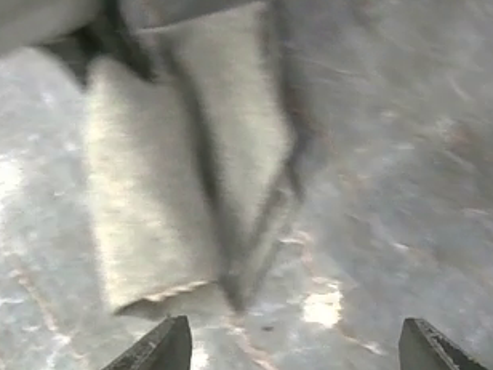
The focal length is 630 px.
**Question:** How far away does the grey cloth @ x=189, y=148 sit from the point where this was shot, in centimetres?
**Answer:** 21.6

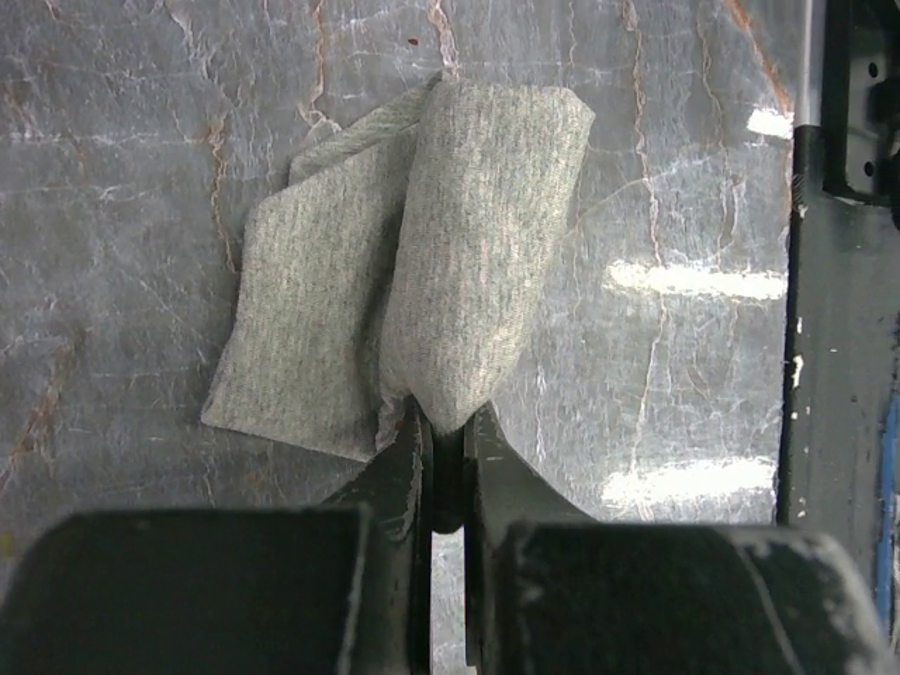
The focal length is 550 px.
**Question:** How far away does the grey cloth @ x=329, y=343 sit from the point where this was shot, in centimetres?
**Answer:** 14.6

